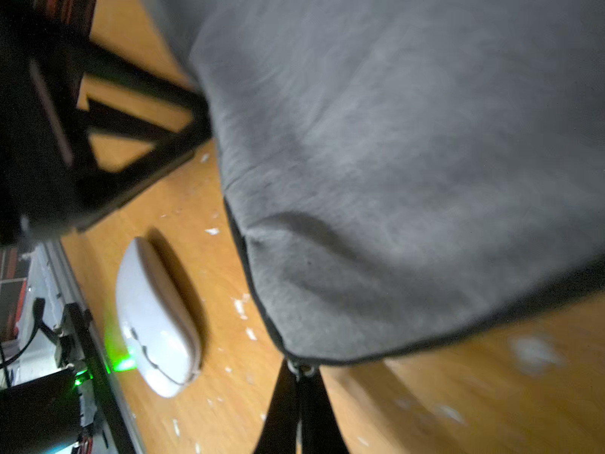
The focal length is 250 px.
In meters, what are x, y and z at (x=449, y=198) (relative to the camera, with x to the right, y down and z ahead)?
(0.038, -0.007, 0.069)

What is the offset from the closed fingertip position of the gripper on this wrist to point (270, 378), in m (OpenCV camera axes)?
(-0.012, 0.022, 0.035)

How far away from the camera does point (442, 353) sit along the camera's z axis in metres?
0.089

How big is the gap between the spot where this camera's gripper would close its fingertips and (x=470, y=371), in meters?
0.060

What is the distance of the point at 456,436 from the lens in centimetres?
8.7

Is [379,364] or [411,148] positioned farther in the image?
[379,364]

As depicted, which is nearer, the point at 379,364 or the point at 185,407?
the point at 379,364

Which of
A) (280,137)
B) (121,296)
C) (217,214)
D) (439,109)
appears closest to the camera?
(439,109)

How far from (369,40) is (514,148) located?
1.85 inches

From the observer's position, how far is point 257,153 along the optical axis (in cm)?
10.0

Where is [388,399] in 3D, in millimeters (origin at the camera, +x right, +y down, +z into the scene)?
(32, 61, 99)

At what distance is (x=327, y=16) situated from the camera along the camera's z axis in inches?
3.21

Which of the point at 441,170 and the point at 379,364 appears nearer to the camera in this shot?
the point at 441,170

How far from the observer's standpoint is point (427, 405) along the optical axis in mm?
92

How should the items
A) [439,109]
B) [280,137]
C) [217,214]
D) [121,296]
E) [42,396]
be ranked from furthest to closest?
[42,396] > [121,296] > [217,214] > [280,137] > [439,109]

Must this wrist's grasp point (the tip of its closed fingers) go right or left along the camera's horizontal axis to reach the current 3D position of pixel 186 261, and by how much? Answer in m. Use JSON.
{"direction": "left", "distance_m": 0.075}

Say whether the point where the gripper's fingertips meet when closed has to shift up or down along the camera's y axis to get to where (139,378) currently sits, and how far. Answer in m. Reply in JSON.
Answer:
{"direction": "down", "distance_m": 0.069}

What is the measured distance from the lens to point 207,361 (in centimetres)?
15.8

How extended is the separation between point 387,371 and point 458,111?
0.085 meters

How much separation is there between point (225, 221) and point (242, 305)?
4.6 cm

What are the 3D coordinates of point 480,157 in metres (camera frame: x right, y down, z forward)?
(0.044, -0.016, 0.066)

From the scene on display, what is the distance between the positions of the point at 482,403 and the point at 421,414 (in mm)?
20

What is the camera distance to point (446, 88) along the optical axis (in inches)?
2.65

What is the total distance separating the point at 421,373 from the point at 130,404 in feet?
0.831

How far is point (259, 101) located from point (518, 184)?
3.34 inches

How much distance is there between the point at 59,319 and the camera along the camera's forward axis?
29.0 centimetres

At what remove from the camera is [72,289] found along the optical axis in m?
0.305
